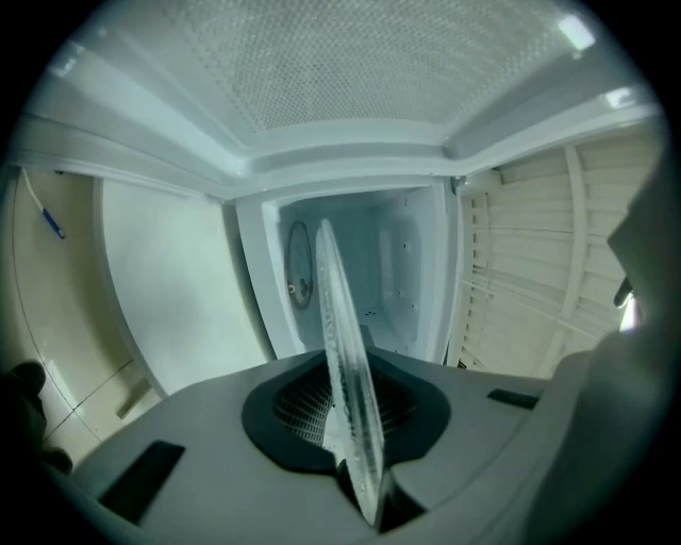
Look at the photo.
The microwave near (374, 265) is how far from the camera?
42.8cm
The spot at pixel (235, 158) and the spot at pixel (466, 237): which is further from the camera?
the spot at pixel (466, 237)
how far the spot at pixel (475, 221) from the microwave near (374, 265)
279.1cm
Q: distance between the spot at pixel (235, 158) and the spot at pixel (386, 144)?
9.4cm
What is the depth value of the spot at pixel (265, 247)?
14.6cm
